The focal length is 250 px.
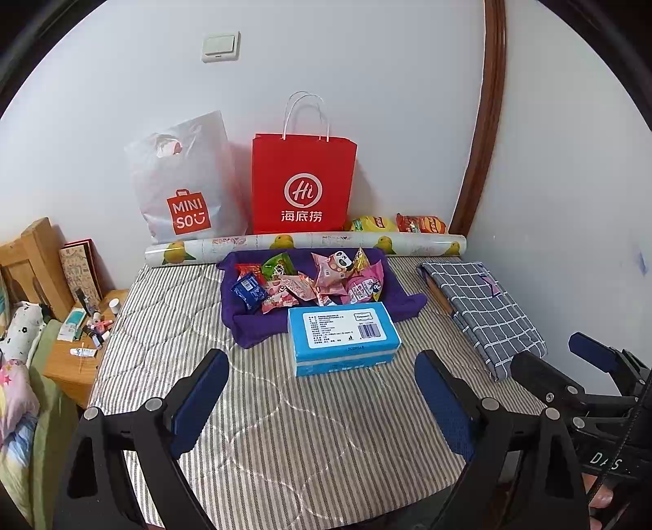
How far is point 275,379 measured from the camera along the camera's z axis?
1.127 feet

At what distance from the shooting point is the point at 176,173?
0.407 meters

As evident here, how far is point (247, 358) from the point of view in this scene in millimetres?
368

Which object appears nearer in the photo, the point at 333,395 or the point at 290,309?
the point at 333,395

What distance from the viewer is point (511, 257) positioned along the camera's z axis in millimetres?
621

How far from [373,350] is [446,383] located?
27.6 centimetres

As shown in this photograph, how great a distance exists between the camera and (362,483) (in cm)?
23.2

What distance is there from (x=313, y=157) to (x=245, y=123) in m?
0.211

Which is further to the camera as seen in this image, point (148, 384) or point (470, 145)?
point (470, 145)

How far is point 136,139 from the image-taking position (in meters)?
0.434

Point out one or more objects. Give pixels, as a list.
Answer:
- cluttered wooden side stand (69, 367)

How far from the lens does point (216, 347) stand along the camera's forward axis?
14.72 inches

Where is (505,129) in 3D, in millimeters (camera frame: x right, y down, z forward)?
(590, -493, 524)

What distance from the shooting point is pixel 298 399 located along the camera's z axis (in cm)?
32.1

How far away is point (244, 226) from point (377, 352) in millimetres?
430

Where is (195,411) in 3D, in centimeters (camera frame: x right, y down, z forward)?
(-4.7, 4.8, 7.5)

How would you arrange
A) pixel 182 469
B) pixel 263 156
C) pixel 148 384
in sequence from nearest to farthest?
pixel 182 469
pixel 148 384
pixel 263 156

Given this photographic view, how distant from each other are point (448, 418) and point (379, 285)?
393mm
